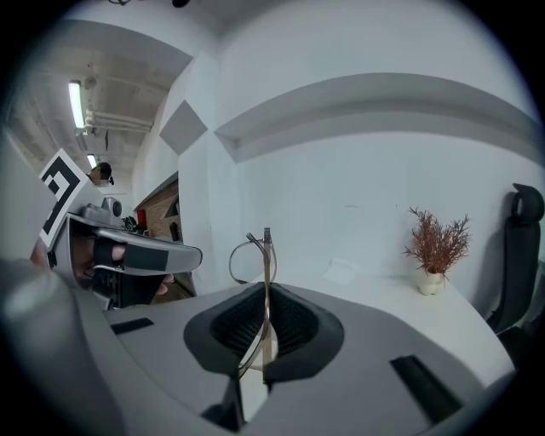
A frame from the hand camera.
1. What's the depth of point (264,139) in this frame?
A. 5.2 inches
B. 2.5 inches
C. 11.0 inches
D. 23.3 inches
D
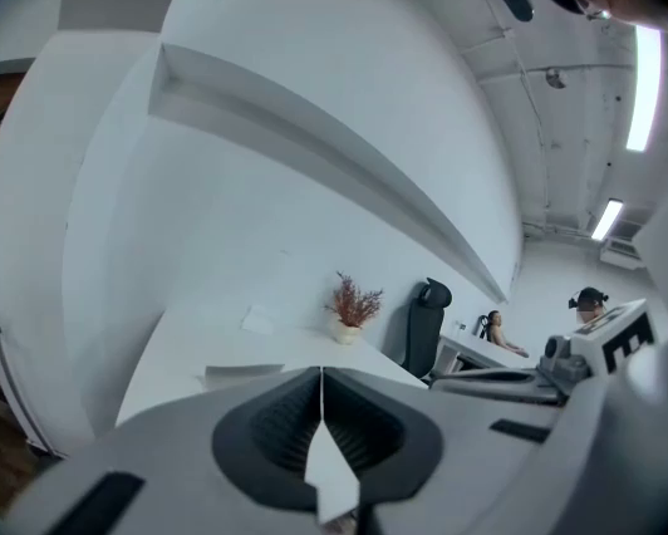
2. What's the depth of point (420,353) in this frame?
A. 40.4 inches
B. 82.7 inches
A
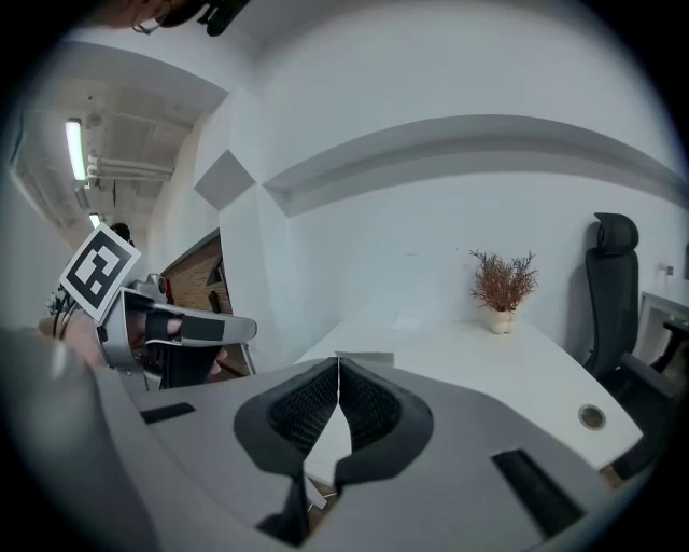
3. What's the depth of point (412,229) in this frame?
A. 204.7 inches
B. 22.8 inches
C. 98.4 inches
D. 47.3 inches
B
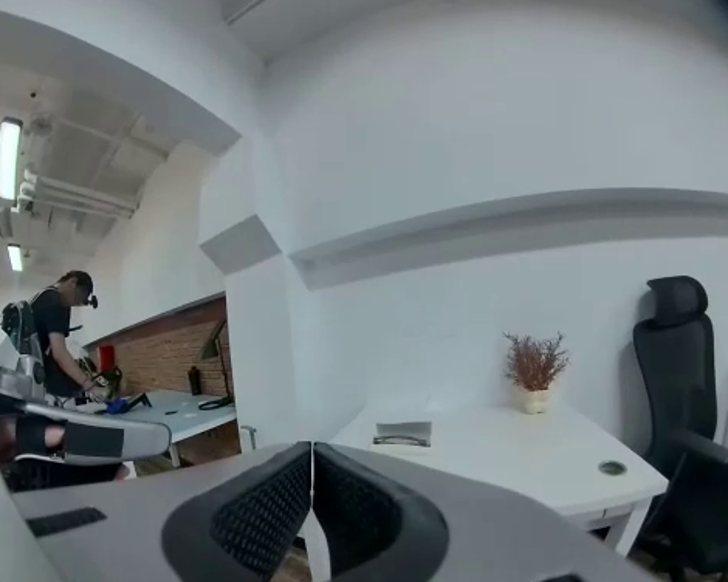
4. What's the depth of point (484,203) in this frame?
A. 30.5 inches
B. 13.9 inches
A
